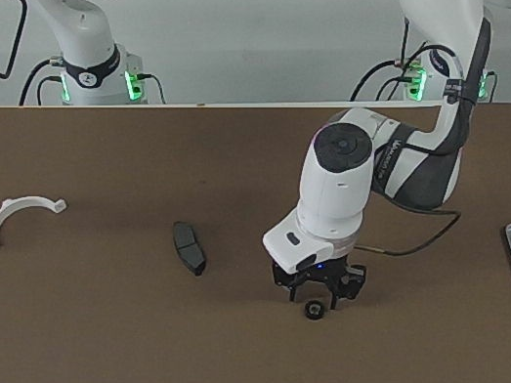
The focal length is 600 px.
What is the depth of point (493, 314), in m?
0.968
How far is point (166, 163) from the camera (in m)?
1.148
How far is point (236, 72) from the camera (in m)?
1.994
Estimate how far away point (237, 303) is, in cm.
97.2
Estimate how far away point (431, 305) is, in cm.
97.8
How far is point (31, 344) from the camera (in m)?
0.923
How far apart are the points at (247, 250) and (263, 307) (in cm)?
11.6
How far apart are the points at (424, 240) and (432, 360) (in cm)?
21.9
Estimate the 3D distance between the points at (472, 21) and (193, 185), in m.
0.578
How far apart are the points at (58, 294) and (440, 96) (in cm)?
91.4
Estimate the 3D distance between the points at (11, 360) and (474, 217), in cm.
80.6
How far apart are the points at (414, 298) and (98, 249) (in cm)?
54.2
